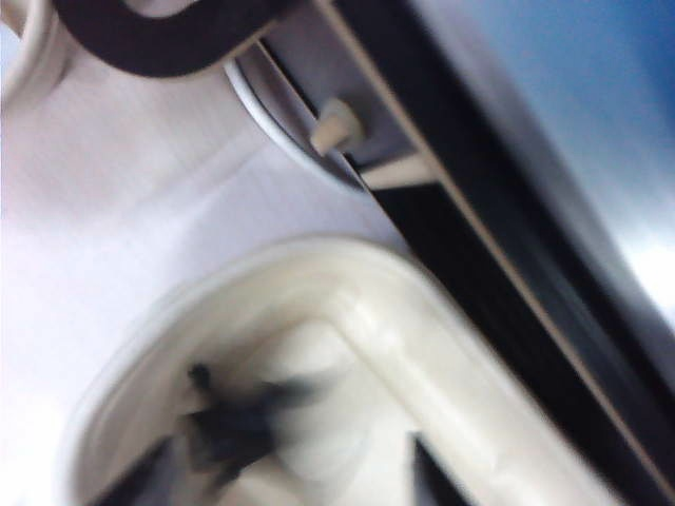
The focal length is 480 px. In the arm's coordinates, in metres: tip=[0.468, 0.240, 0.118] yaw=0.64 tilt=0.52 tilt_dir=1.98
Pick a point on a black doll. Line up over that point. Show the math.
Black doll: pixel (228, 421)
Spot straight below the gripper: (293, 345)
Offset right in the image ≈ -0.022 m
Offset up in the image ≈ -0.025 m
Image right, in the arm's axes = (cos(yaw), sin(yaw)) = (cos(0.64), sin(0.64)) = (0.802, 0.597)
Image up, in the arm's axes = (-sin(yaw), cos(yaw)) = (-0.597, 0.802)
Move = offset right · image right + offset up · image up = -0.022 · (0.802, 0.597) + (-0.025) · (-0.597, 0.802) = (-0.003, -0.033) m
Target = tip + move = (0.468, 0.240) + (-0.003, -0.033) = (0.465, 0.207) m
Length of the move = √((-0.003)² + (-0.033)²) = 0.033 m
Lined up before moving (within 0.02 m)? 0.033 ≥ 0.02, so no
